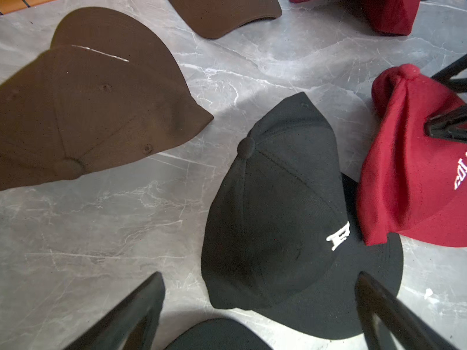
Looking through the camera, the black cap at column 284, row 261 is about 14 centimetres away.
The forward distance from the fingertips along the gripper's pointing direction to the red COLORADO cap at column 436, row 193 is 10 centimetres.
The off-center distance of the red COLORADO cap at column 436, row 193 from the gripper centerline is 17 centimetres to the right.
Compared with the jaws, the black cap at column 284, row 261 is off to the right.
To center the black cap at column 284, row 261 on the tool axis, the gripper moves 2 centimetres to the right and 3 centimetres down.
